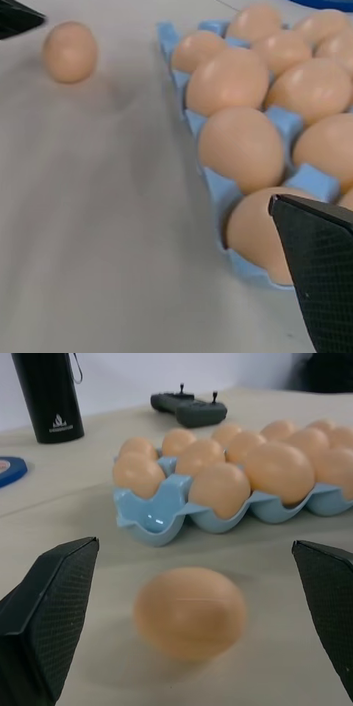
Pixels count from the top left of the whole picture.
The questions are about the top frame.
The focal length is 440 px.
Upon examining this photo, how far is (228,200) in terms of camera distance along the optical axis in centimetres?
20.8

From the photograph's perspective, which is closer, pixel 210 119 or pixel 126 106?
pixel 210 119

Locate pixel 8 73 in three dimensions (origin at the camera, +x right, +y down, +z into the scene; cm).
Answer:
(-13.2, -8.2, 33.0)

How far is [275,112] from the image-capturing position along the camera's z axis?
25.2cm

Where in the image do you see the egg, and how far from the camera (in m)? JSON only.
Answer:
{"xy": [71, 50], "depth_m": 0.297}

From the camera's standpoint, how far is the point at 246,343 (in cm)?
18.2

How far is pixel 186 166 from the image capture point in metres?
0.27

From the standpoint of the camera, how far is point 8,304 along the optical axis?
0.18 metres

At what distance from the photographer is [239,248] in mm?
191

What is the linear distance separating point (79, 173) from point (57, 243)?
0.177 feet

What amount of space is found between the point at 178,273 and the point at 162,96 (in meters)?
0.16

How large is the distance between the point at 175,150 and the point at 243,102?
52mm

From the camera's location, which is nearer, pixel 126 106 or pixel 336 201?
pixel 336 201

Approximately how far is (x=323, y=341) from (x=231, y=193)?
126 millimetres

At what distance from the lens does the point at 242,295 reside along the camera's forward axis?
200mm

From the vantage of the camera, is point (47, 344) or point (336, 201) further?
point (336, 201)

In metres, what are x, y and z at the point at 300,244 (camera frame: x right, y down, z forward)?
(0.025, 0.014, 0.097)

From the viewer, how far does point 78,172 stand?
0.25 metres
